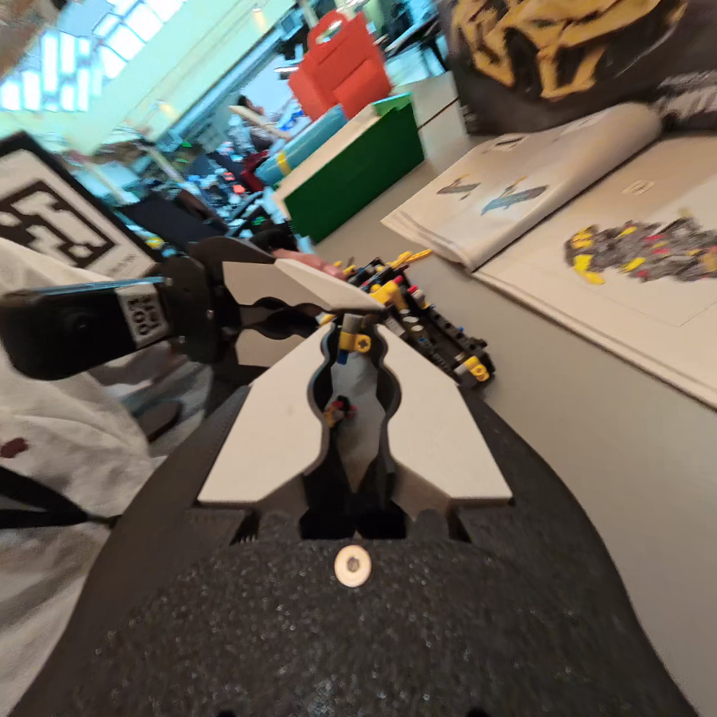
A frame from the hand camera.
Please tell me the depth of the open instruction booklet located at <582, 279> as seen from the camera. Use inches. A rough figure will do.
9 in.

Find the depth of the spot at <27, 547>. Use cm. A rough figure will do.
22 cm.

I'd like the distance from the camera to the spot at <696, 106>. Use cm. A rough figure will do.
24 cm.

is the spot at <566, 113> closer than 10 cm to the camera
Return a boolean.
False

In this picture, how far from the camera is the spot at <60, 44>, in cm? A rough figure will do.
384 cm.

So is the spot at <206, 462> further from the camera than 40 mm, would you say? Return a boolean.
True

